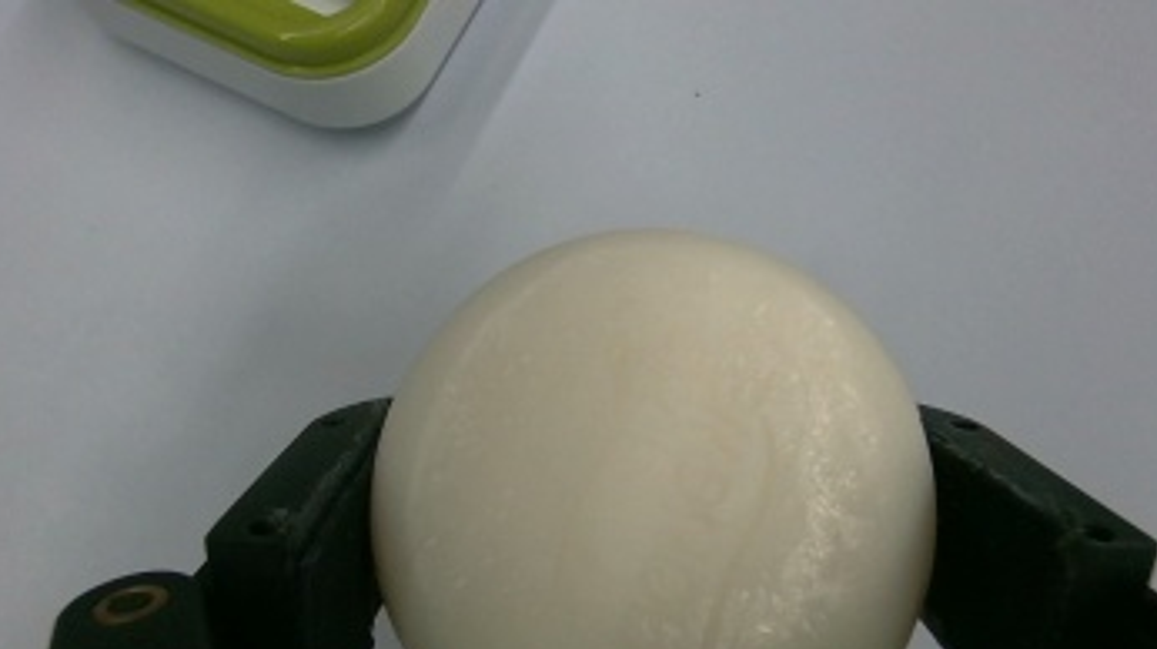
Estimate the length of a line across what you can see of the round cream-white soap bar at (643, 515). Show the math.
True size ≈ 5.9 cm
Edge pixels: (376, 515), (931, 515)
Size in pixels = 931 - 376 = 555 px
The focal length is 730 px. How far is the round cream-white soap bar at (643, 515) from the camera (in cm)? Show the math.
Distance from the camera = focal length * true size / size in pixels = 730 * 5.9 / 555 = 7.8 cm
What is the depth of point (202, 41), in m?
0.15
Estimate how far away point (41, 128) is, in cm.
17.6
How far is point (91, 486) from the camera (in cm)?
16.0
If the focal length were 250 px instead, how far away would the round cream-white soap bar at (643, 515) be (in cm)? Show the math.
Distance from the camera = focal length * true size / size in pixels = 250 * 5.9 / 555 = 2.7 cm
